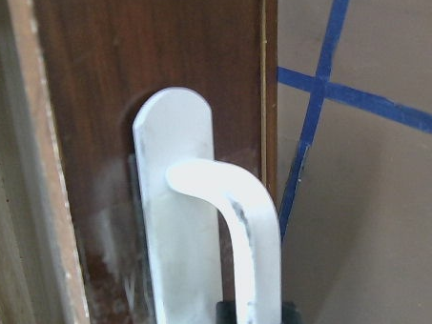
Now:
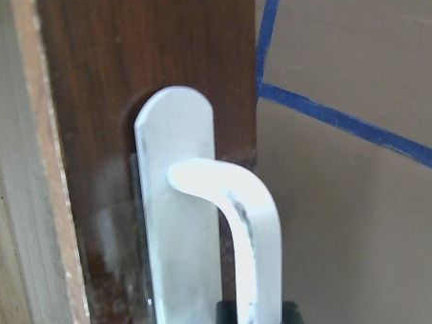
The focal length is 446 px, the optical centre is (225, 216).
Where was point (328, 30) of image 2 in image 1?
[413, 20]
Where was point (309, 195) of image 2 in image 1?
[383, 207]
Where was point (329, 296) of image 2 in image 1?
[405, 318]
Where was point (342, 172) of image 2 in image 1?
[426, 180]
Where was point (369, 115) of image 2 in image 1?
out of view
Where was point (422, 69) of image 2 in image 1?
out of view
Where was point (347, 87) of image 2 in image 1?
out of view
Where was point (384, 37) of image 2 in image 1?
out of view
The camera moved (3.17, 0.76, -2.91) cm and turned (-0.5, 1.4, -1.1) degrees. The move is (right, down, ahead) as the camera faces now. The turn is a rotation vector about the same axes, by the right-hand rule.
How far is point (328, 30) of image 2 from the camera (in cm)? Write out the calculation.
Same point in image 1: (413, 20)
Lens distortion: small
Without the rotation = (413, 20) rotated by (0.5, -1.4, 1.1) degrees = (405, 21)
Shift in x = 405 - 328 = 77 px
Pixels from centre = 405 - 225 = 180 px
Depth = (focal length × move right - pixels from centre × move ahead) / shift = (446 × 3.17 - 180 × (-2.91)) / 77 = (1413.82 - (-523.8)) / 77 = 1937.62 / 77 = 25.2 cm
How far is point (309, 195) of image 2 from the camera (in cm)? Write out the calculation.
Same point in image 1: (383, 207)
Lens distortion: small
Without the rotation = (383, 207) rotated by (0.5, -1.4, 1.1) degrees = (371, 206)
Shift in x = 371 - 309 = 62 px
Pixels from centre = 371 - 225 = 146 px
Depth = (focal length × move right - pixels from centre × move ahead) / shift = (446 × 3.17 - 146 × (-2.91)) / 62 = (1413.82 - (-424.86)) / 62 = 1838.68 / 62 = 29.7 cm
